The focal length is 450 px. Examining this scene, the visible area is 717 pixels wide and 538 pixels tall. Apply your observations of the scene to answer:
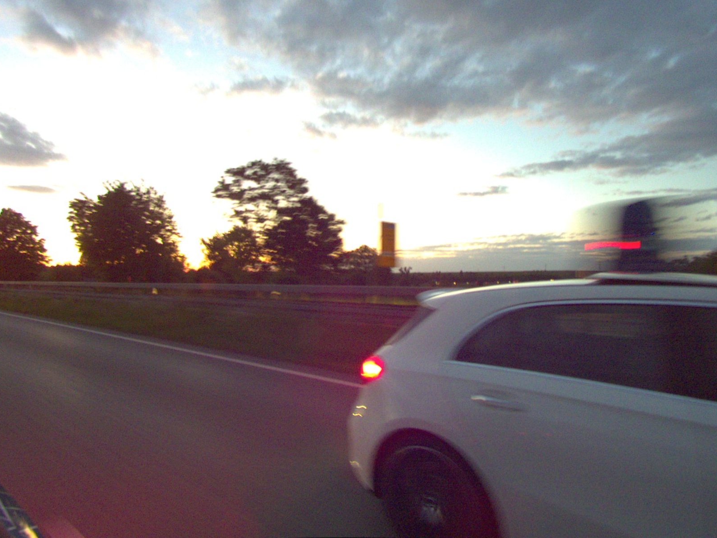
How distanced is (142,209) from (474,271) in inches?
1812

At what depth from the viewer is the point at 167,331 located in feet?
36.5

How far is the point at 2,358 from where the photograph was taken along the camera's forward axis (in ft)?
26.2

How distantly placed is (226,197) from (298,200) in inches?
247

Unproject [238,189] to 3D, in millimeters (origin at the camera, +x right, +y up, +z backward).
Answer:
(-8603, 5511, -31749)

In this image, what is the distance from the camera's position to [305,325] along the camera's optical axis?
10.0m

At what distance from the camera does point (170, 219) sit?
4406 centimetres

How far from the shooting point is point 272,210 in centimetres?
3299

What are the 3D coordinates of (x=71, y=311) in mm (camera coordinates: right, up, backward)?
(-10695, -1547, -16348)

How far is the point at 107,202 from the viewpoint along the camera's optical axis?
41969mm

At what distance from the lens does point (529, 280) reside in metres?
2.67

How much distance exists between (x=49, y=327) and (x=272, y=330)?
24.3 ft

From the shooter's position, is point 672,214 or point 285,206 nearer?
point 672,214

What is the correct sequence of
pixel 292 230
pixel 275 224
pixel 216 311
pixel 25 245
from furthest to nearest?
1. pixel 25 245
2. pixel 275 224
3. pixel 292 230
4. pixel 216 311

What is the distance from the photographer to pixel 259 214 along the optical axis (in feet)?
99.8

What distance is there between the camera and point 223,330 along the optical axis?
10.2 meters

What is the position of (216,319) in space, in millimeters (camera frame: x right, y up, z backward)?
(-3837, -1323, -11967)

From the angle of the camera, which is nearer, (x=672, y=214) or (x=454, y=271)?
(x=454, y=271)

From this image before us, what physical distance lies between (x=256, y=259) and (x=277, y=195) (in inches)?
195

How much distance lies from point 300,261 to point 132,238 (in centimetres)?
2116

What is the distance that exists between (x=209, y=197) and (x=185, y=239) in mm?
15942

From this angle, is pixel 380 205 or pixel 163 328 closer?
pixel 163 328

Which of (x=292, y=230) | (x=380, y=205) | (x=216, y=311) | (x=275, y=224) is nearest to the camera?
(x=216, y=311)
